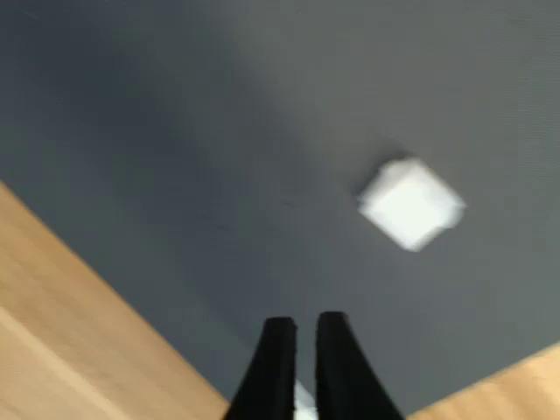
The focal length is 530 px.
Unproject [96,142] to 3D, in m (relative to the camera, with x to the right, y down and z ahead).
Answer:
(-0.060, -0.022, 0.173)

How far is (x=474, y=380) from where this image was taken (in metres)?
0.223

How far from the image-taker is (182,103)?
0.169 m

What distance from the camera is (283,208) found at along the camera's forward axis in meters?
0.187

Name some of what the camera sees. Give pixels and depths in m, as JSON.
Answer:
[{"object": "terminal", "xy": [411, 204], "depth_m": 0.181}, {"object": "mat", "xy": [219, 132], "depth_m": 0.173}]

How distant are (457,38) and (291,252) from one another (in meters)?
0.089

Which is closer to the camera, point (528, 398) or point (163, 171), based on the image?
point (163, 171)

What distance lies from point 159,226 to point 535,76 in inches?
5.26

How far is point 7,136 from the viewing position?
17.2cm

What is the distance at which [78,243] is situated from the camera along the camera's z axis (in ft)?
0.631

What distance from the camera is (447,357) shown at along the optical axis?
0.217 m

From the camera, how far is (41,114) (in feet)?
0.554

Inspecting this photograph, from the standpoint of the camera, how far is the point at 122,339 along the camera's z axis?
22.2cm

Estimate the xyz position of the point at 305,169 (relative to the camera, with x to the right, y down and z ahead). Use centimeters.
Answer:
(0.8, -1.4, 18.1)

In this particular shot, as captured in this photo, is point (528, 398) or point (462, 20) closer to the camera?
point (462, 20)

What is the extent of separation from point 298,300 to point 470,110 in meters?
0.091

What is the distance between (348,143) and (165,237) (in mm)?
73
